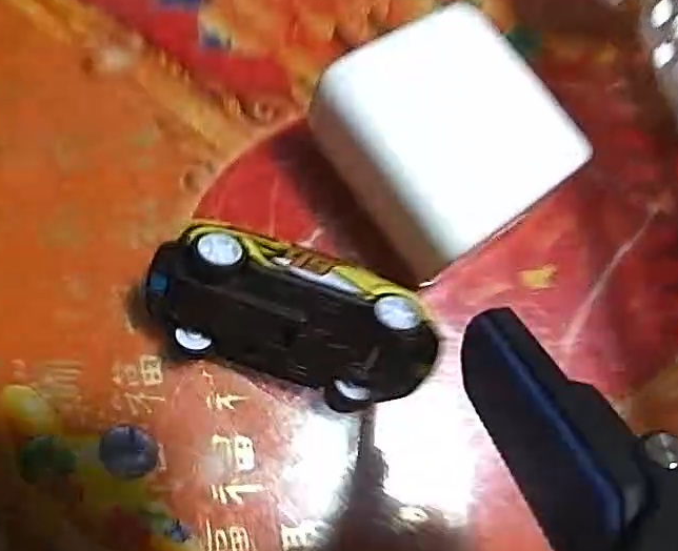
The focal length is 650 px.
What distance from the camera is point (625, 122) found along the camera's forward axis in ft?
0.695

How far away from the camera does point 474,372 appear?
0.119m

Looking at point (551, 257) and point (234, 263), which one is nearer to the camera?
point (234, 263)

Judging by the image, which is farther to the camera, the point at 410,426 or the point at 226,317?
the point at 410,426

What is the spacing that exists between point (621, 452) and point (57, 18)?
0.196m

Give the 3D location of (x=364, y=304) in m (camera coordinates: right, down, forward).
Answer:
(0.006, 0.006, 0.136)

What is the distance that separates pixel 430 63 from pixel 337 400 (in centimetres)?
8.6

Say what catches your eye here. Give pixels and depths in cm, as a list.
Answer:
- white charger block (449,138): 15.2 cm

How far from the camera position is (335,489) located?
15.6cm

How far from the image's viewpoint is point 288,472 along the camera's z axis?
6.12 inches

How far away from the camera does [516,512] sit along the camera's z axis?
0.163 meters

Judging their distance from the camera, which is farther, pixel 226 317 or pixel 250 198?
pixel 250 198

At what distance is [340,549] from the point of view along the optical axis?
15.2cm

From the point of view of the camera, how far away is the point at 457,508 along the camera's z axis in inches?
6.32

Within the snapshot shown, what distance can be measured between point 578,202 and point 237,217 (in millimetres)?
108

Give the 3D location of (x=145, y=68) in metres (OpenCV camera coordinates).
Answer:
(-0.058, -0.062, 0.182)

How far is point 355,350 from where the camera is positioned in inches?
5.56

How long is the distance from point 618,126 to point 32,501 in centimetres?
21.3
